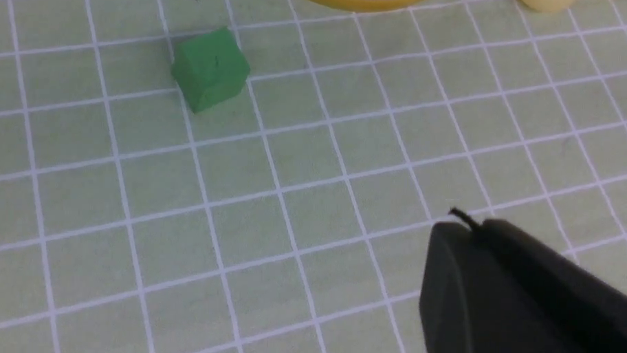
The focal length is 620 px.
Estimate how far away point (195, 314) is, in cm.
35.0
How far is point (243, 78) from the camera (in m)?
0.40
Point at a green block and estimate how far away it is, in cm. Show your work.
Position in the image: (212, 66)
Edge pixels: (178, 84), (241, 52)
Size in the image = √((241 - 178)² + (84 - 52)²) = 71 px
True size ≈ 4.6 cm
Depth = focal length × true size / size in the image = 620 × 4.6 / 71 = 40.2 cm
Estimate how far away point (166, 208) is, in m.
0.37
